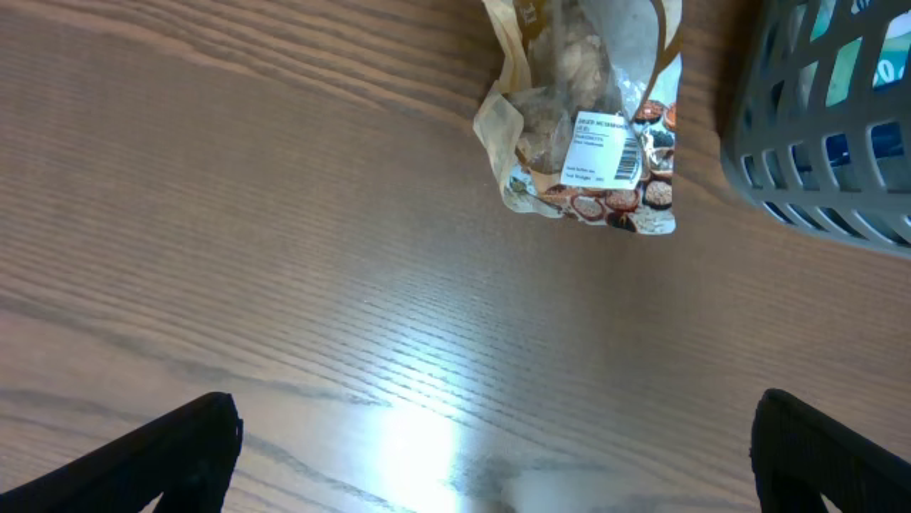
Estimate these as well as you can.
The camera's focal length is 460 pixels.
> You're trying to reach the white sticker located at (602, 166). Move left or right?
Looks like right.
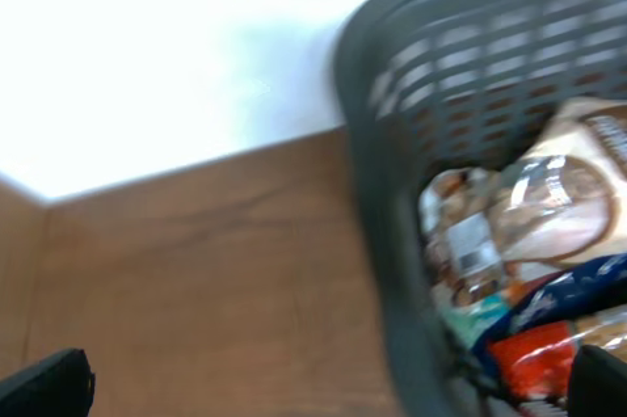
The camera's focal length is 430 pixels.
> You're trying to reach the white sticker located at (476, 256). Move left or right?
Looks like right.
